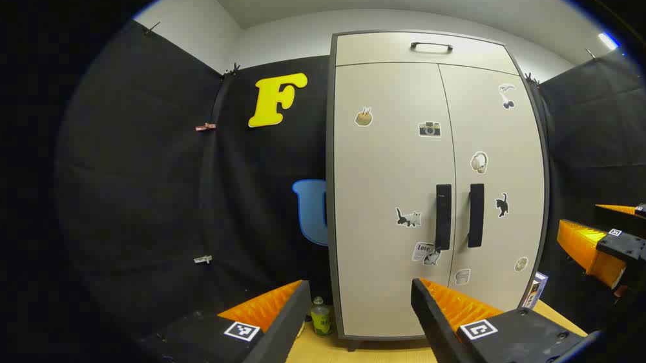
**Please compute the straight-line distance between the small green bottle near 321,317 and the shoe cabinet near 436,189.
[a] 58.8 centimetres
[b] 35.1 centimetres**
a

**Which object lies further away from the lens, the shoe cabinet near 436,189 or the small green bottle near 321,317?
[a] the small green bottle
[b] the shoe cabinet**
a

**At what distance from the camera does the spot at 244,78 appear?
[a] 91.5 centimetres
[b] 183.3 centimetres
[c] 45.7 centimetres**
a

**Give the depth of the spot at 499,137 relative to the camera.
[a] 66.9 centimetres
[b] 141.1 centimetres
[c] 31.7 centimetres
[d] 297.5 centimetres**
c

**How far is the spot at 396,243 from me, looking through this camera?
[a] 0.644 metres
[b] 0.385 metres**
b

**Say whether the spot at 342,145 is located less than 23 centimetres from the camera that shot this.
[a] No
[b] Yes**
a

